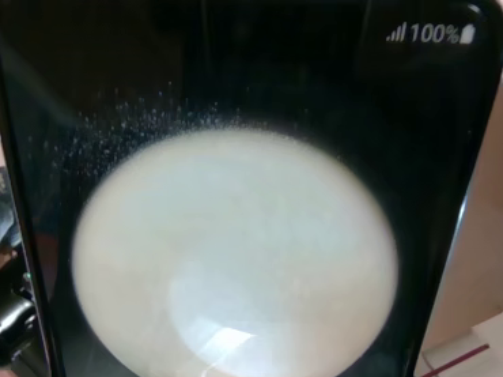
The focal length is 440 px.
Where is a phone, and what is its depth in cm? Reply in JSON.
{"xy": [359, 79], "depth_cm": 6.2}
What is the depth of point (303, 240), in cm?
7.2
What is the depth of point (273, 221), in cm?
7.0
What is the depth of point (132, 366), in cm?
8.3
